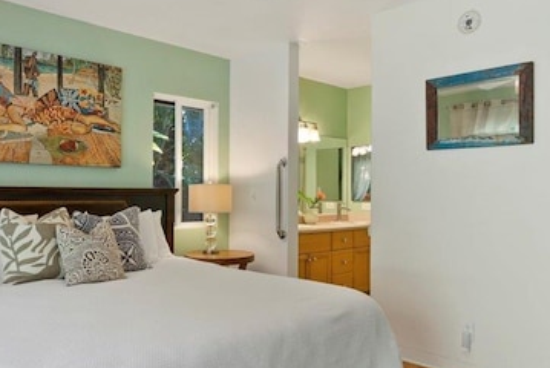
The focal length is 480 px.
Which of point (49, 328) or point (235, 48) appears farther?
point (235, 48)

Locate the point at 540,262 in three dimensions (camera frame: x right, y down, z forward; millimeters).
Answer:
(1499, 457, 2956)

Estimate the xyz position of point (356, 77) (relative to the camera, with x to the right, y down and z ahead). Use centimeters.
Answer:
(89, -121, 568)

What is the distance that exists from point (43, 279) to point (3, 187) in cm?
88

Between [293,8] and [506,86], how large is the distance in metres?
1.47

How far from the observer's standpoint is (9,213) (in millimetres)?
2646

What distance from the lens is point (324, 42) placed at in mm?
4326

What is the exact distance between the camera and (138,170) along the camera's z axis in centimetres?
394

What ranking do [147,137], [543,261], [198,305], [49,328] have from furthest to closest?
[147,137] > [543,261] > [198,305] > [49,328]

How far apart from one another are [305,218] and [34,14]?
3.29 metres

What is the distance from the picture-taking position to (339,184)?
6.15 metres

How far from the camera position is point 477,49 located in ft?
10.5

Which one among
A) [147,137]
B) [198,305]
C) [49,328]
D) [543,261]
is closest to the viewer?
[49,328]

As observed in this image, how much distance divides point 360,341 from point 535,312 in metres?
1.27

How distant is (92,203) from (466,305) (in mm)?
2635

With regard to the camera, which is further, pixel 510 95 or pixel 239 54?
pixel 239 54

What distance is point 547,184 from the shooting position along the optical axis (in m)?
2.93

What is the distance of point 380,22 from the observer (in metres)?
3.66

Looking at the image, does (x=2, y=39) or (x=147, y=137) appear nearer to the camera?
(x=2, y=39)

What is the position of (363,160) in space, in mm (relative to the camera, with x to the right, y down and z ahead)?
(1057, -288, 6101)

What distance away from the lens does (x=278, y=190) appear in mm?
4313

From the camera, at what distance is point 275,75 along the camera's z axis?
173 inches

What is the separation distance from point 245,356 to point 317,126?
4291 millimetres
